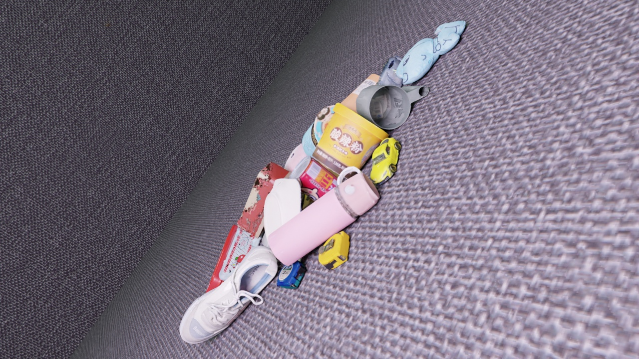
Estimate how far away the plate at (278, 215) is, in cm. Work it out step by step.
Opposite edges: (295, 179), (267, 246)
Real size ~ 14.1 cm
Size in pixels = sqrt((295 - 267)**2 + (246 - 179)**2) = 73 px
Focal length ~ 460 px
Depth = focal length * real size / size in pixels = 460 * 14.1 / 73 = 88.8 cm
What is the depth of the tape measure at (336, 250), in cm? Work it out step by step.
Opposite edges: (334, 234), (334, 268)
Real size ~ 5.5 cm
Size in pixels = 268 - 234 = 34 px
Depth = focal length * real size / size in pixels = 460 * 5.5 / 34 = 74.4 cm
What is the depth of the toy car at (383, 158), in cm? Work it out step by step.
Opposite edges: (389, 137), (380, 184)
Real size ~ 8.4 cm
Size in pixels = sqrt((389 - 380)**2 + (184 - 137)**2) = 48 px
Depth = focal length * real size / size in pixels = 460 * 8.4 / 48 = 80.5 cm
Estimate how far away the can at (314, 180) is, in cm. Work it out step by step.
Opposite edges: (298, 162), (331, 190)
Real size ~ 8.3 cm
Size in pixels = sqrt((331 - 298)**2 + (190 - 162)**2) = 43 px
Depth = focal length * real size / size in pixels = 460 * 8.3 / 43 = 88.8 cm
